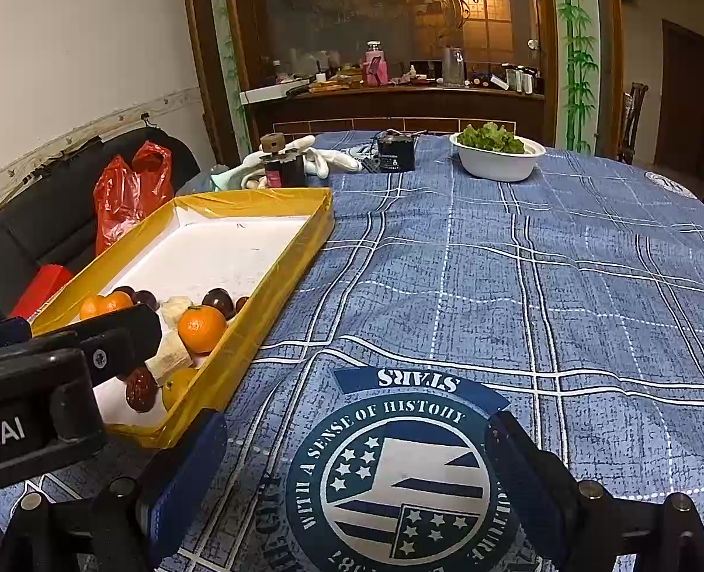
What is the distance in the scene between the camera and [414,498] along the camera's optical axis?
14.8cm

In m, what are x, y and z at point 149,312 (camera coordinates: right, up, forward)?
(-0.069, -0.008, 0.108)

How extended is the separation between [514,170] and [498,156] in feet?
0.113

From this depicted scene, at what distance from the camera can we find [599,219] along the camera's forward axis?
371 millimetres

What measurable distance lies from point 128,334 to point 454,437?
0.162 meters

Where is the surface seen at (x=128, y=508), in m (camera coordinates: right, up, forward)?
(-0.050, -0.048, 0.057)

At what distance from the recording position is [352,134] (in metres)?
0.781

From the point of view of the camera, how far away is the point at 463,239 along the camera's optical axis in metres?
0.340

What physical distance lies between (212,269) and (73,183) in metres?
1.123

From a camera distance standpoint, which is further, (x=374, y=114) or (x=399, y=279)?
(x=374, y=114)

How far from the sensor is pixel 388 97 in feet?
3.831

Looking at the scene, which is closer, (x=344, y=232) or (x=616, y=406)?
(x=616, y=406)

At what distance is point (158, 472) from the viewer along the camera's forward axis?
0.070 meters

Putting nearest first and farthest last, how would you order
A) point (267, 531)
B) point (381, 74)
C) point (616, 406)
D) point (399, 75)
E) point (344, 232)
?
point (267, 531) → point (616, 406) → point (344, 232) → point (381, 74) → point (399, 75)

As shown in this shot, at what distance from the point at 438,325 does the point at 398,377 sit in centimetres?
5.6

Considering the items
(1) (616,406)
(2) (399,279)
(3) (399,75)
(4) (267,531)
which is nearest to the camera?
(4) (267,531)

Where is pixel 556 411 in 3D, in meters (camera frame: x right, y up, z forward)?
(0.120, -0.071, 0.176)

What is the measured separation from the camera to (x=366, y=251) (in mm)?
339

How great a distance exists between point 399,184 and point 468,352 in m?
0.311

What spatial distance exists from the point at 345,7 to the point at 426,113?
631 mm

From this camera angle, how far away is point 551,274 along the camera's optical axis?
11.24 inches

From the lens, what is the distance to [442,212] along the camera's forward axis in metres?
0.394

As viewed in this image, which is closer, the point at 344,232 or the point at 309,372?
the point at 309,372
